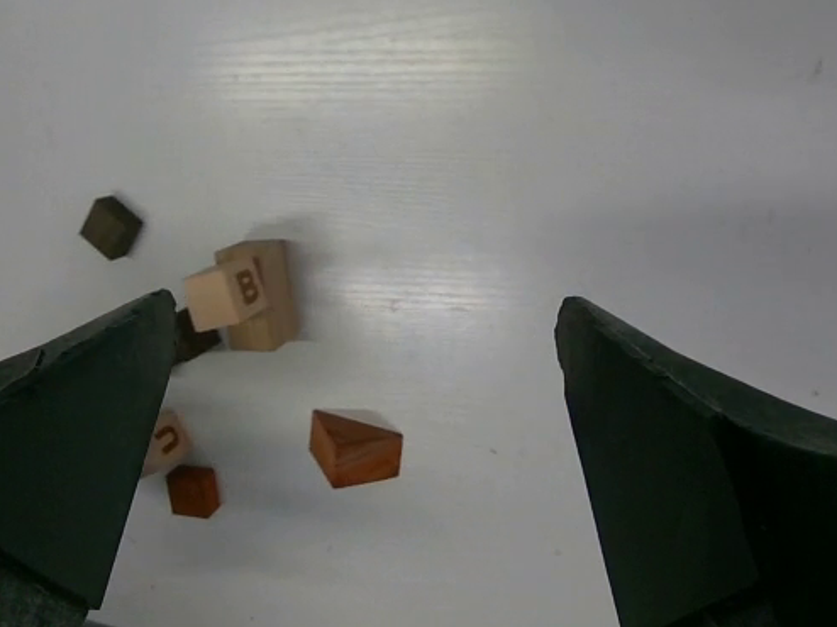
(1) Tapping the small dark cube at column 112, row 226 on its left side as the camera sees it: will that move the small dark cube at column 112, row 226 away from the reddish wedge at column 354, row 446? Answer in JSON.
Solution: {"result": "no"}
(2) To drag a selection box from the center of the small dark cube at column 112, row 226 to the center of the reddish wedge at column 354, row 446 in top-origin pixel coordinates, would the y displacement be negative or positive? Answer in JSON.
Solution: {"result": "positive"}
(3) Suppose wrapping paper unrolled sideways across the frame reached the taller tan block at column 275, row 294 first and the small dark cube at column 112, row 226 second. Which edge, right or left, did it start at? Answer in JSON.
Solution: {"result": "right"}
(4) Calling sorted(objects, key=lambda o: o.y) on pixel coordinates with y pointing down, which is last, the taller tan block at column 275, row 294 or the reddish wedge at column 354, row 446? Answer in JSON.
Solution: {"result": "the reddish wedge"}
